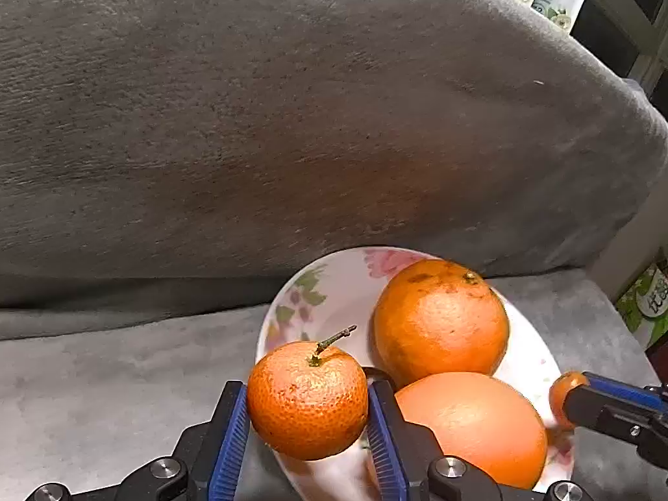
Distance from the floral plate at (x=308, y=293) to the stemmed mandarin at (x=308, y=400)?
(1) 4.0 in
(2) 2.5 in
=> 1
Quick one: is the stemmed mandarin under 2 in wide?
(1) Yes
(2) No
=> 1
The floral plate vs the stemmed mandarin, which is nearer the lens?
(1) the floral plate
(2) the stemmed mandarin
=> 2
